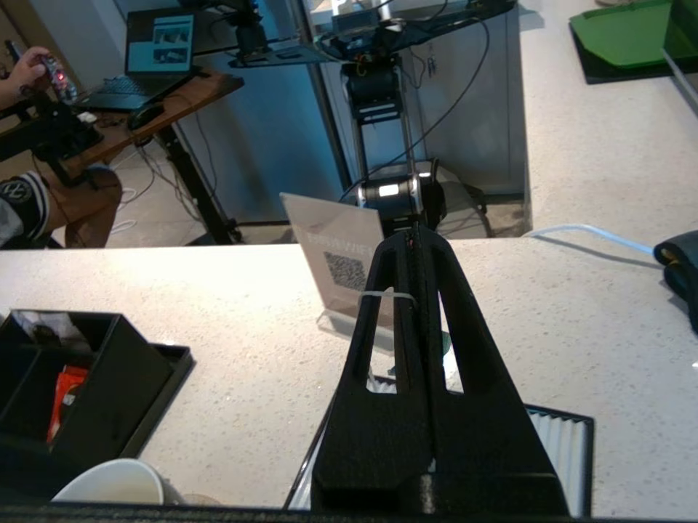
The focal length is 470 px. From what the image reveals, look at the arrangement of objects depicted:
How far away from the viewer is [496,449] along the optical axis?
0.069 m

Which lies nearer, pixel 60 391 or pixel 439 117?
pixel 60 391

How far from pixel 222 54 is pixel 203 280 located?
1039 millimetres

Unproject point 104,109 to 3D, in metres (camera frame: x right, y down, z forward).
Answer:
(-0.671, -0.419, 1.314)

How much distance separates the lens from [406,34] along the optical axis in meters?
1.166

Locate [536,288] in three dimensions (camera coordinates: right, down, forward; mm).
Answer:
(191, 28, 464)

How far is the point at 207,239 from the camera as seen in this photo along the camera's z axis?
1.913 meters

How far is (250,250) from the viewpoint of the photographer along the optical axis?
0.630 m

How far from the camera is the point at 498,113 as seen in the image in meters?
1.513

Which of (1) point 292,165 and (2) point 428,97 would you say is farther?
(1) point 292,165

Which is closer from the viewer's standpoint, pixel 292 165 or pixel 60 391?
pixel 60 391

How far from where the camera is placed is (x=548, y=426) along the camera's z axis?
217mm

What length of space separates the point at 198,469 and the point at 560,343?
13.51 inches

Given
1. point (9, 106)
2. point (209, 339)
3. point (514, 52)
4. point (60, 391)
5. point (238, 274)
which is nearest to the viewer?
point (60, 391)

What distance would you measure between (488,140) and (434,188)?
0.283 meters

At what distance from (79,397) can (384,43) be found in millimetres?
1057

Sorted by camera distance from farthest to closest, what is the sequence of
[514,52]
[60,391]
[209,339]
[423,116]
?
[423,116]
[514,52]
[209,339]
[60,391]

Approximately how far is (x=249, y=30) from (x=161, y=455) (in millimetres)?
1168

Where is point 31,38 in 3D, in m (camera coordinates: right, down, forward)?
(-1.678, -1.184, 2.544)

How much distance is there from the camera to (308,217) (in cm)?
41.5

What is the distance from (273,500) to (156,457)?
130 millimetres

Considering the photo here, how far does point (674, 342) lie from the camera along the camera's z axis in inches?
15.14

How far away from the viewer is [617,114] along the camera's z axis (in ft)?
2.209
